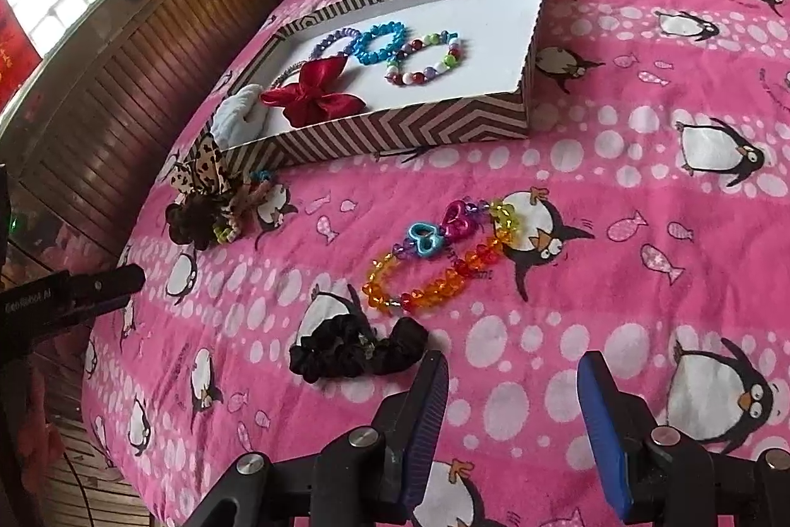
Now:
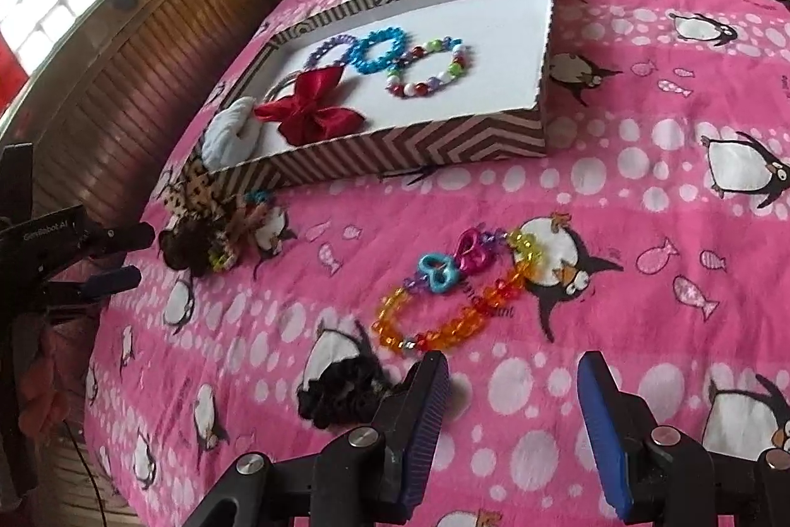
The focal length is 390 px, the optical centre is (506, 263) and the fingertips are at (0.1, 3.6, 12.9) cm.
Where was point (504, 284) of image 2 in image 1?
[484, 249]
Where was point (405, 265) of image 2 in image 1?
[395, 233]
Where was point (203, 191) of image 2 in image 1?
[211, 166]
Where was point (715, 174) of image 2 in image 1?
[687, 155]
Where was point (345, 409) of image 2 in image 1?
[333, 362]
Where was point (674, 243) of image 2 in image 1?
[644, 215]
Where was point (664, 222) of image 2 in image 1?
[635, 196]
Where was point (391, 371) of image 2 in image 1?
[378, 328]
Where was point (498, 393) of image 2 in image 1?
[475, 348]
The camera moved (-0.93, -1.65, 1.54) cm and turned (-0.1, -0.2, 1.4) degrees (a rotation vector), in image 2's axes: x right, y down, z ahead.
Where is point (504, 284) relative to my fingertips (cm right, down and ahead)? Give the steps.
Same point in image 1: (484, 249)
Lens distortion: small
Corrected for the turn = (484, 249) rotated by (0.1, 0.2, -1.4) degrees = (485, 249)
Disparity in y = 249 - 284 = -35 px
Pixels from centre = 249 - 263 = -14 px
Depth = (focal length * move down - pixels from centre * move ahead) / disparity = (390 * (-1.65) - (-14) * 1.54) / (-35) = (-643.5 - (-21.56)) / (-35) = -621.94 / (-35) = 17.8 cm
Right of the camera = (x - centre x) * depth / focal length = (504 - 506) * 17.8 / 390 = -0.1 cm
Down from the camera = (y - centre y) * depth / focal length = (284 - 263) * 17.8 / 390 = 1.0 cm
Offset = (right, down, depth) - fingertips = (-0.1, 1.0, 17.8) - (0.1, 3.6, 12.9) = (-0.2, -2.6, 4.9) cm
Between the fingers? no
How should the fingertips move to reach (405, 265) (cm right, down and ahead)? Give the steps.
Same point in image 1: (395, 233)
Lens distortion: small
Corrected for the turn = (395, 233) rotated by (0.1, 0.2, -1.4) degrees = (396, 235)
Disparity in y = 235 - 265 = -30 px
Pixels from centre = 235 - 263 = -28 px
Depth = (focal length * move down - pixels from centre * move ahead) / disparity = (390 * (-1.65) - (-28) * 1.54) / (-30) = (-643.5 - (-43.12)) / (-30) = -600.38 / (-30) = 20.0 cm
Right of the camera = (x - centre x) * depth / focal length = (405 - 506) * 20.0 / 390 = -5.2 cm
Down from the camera = (y - centre y) * depth / focal length = (265 - 263) * 20.0 / 390 = 0.1 cm
Offset = (right, down, depth) - fingertips = (-5.2, 0.1, 20.0) - (0.1, 3.6, 12.9) = (-5.3, -3.5, 7.1) cm
Between the fingers? no
